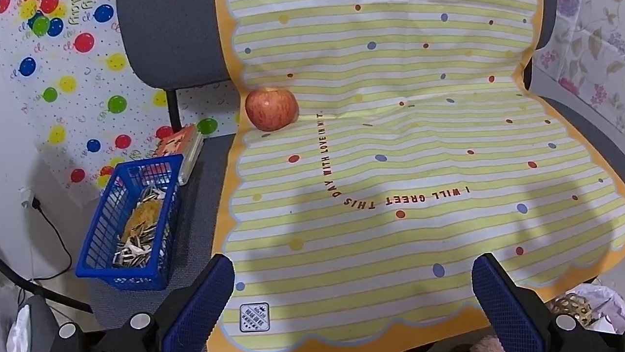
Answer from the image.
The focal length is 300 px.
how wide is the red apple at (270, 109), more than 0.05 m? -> yes
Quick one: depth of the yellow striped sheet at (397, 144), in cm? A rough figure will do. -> Its depth is about 40 cm.
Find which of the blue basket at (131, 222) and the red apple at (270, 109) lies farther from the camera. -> Farther: the red apple
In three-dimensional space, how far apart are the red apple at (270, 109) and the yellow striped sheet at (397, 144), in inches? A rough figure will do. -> About 8 in.
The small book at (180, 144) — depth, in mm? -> Depth: 394 mm.
